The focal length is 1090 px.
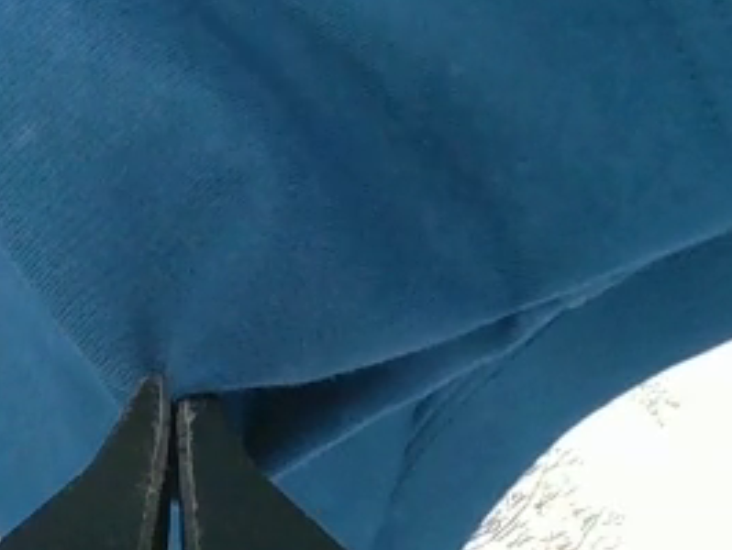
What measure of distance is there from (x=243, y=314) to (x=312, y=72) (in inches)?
1.35

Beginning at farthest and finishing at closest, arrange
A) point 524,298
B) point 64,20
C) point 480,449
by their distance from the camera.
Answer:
point 480,449
point 524,298
point 64,20

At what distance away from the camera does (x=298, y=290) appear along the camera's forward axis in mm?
149

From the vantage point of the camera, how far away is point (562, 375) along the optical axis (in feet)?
0.69

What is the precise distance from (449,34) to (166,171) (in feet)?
0.14

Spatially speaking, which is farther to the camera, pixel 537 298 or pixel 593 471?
pixel 593 471

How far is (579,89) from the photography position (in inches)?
6.06

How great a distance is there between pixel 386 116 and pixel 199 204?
2.9cm

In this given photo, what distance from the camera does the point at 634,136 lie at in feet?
0.51

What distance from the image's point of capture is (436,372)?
0.17 meters

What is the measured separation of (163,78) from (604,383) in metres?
0.11

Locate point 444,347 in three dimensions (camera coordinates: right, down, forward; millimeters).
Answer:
(11, 11, 167)

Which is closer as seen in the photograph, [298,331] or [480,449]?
[298,331]

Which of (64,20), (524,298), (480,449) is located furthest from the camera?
(480,449)

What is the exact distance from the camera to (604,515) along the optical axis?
0.23 metres

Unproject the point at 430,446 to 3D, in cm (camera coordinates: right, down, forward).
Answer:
(1.2, 3.4, 21.9)

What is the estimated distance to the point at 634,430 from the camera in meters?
0.22

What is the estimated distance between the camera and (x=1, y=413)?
0.23 m

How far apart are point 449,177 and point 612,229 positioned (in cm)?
2.4

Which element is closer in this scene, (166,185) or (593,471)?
(166,185)

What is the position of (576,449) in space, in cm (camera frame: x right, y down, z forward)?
(4.0, 3.4, 22.0)

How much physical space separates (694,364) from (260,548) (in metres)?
0.14

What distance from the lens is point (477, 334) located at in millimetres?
168
